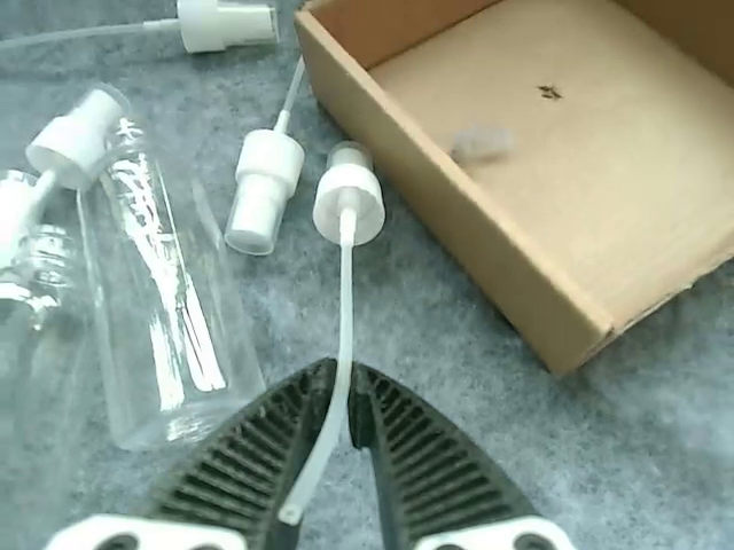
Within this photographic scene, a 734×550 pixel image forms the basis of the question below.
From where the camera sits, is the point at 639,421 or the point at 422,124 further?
the point at 422,124

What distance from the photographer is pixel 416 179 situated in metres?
0.175

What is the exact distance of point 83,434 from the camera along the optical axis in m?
0.165

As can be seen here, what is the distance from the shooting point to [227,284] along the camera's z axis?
187mm

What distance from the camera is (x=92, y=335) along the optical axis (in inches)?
7.10

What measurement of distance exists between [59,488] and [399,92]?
19.2 cm

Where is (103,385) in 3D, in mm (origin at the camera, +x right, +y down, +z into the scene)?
(-92, 36, 172)

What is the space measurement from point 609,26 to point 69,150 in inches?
9.31

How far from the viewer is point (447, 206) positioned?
16.6 cm

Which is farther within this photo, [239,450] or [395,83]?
[395,83]

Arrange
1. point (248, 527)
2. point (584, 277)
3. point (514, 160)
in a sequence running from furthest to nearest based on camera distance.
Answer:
point (514, 160) → point (584, 277) → point (248, 527)

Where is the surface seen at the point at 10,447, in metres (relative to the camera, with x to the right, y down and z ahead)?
(-0.118, 0.055, 0.164)

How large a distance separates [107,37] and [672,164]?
0.852 ft

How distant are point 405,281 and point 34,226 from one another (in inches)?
5.66

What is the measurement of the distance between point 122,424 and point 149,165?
10.5 cm

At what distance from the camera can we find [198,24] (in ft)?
0.736

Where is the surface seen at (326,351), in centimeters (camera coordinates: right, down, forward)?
(-1.9, 2.6, 17.5)

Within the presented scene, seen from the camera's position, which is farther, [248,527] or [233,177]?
[233,177]

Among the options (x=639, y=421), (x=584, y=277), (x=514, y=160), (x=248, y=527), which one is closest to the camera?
(x=248, y=527)

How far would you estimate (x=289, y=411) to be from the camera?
107 millimetres

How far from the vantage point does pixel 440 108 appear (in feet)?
0.722

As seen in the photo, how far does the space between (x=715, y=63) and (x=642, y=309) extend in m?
0.148

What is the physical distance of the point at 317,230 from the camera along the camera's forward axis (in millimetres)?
197
